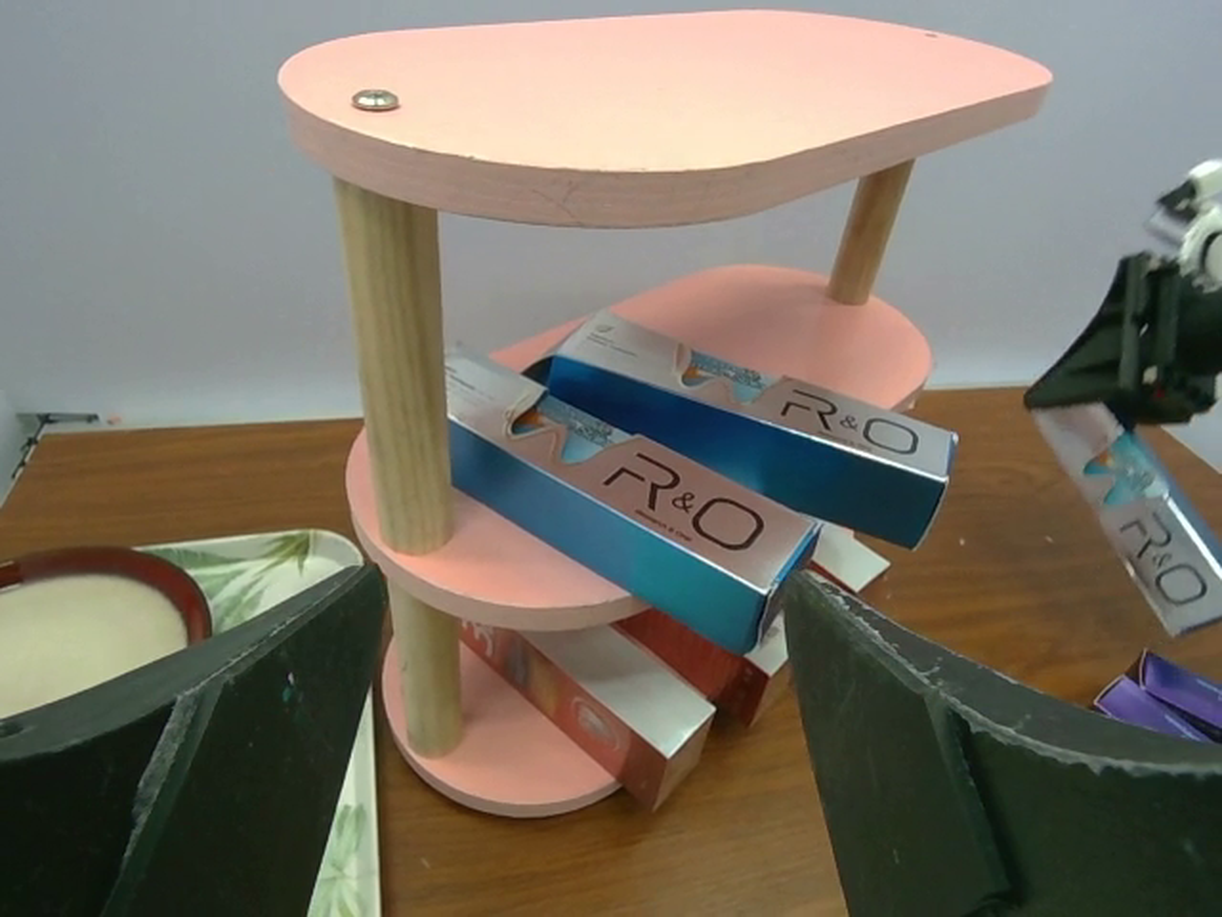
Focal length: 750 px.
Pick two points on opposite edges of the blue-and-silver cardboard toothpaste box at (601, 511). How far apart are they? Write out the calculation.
Physical size ≈ 5.6 cm
Endpoints: (577, 560), (638, 437)
Size in the image = √((638 - 577)² + (560 - 437)²) = 137 px
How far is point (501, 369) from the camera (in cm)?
33.7
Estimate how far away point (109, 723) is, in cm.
7.3
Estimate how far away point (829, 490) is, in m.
0.33
